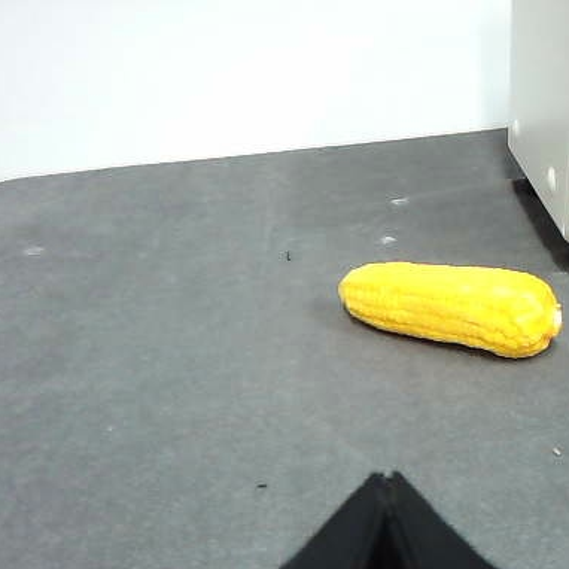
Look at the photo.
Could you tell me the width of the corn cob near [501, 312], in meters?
0.041 m
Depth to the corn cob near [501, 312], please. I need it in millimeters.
344 mm
